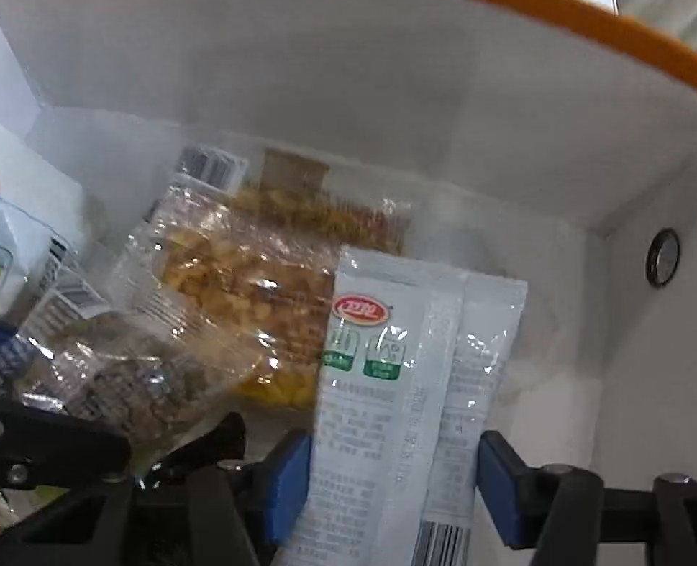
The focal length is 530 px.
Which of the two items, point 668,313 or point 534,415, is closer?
point 668,313

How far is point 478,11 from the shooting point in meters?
0.142

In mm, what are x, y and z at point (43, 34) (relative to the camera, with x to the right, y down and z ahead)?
(-131, -106, 184)

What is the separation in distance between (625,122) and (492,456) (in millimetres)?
122

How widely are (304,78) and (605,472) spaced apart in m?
0.186

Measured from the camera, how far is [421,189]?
0.230 meters

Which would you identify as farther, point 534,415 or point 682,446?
point 534,415

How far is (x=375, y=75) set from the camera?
0.587 ft

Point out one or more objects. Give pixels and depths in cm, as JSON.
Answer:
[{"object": "white sachet", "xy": [405, 378], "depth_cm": 14.2}]

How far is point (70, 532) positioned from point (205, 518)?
2.4 cm

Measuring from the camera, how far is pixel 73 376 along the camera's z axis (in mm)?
129

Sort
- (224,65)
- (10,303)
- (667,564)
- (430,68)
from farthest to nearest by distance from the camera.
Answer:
(224,65) > (430,68) > (10,303) > (667,564)

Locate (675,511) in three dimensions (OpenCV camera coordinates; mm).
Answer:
(51, 36, 68)

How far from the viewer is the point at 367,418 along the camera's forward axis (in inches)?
5.48

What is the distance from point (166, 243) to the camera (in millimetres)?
183

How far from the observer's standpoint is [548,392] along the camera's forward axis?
8.08 inches

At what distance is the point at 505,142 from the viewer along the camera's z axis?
0.634 ft

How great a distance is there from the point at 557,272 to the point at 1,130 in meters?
0.226
